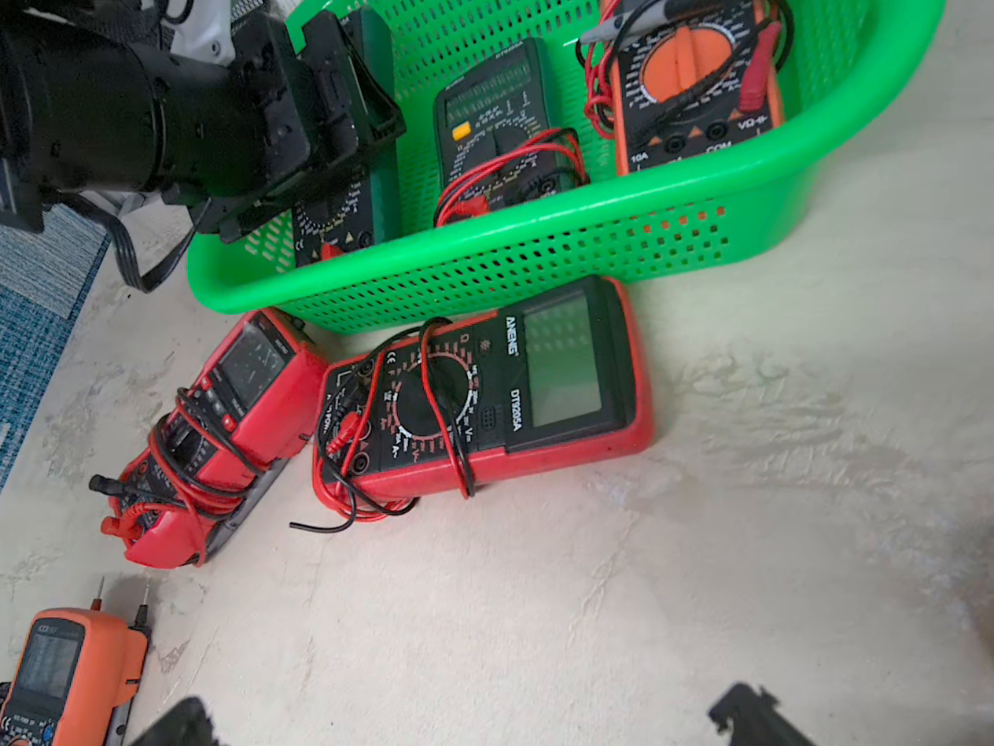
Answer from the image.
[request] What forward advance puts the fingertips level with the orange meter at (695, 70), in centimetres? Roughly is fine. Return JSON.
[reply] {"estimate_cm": 25}
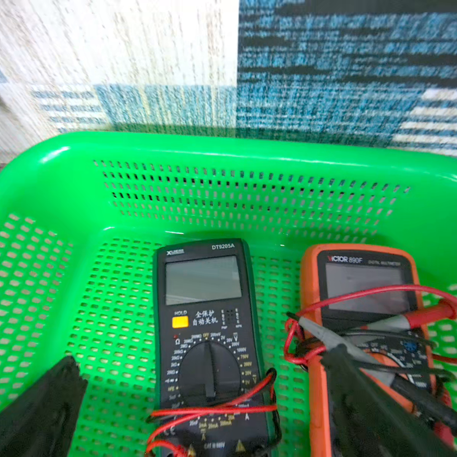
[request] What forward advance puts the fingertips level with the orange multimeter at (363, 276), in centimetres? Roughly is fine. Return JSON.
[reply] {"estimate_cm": 10}
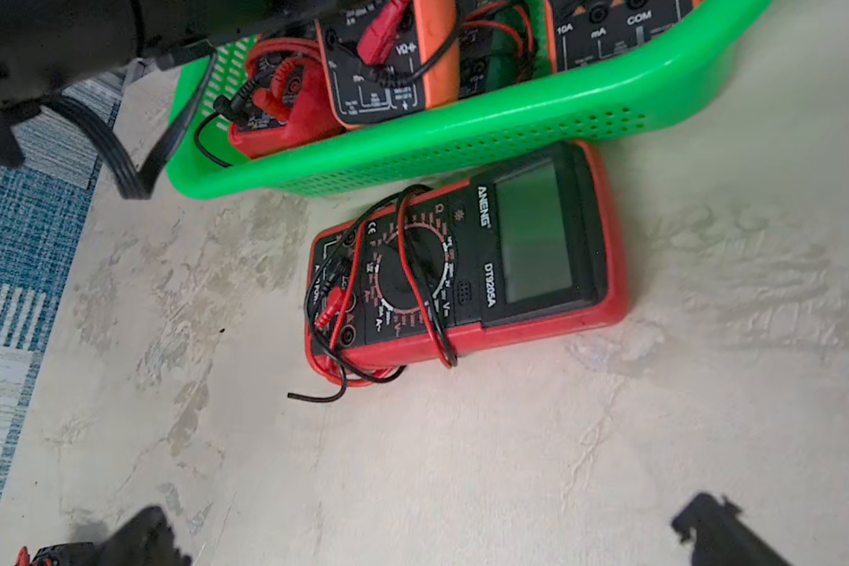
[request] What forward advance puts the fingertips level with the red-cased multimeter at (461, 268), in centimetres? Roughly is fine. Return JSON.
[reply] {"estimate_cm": 18}
